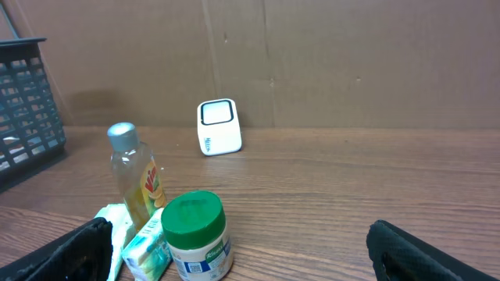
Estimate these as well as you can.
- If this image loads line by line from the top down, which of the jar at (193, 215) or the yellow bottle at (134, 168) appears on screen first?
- the yellow bottle
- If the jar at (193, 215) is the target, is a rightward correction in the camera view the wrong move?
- yes
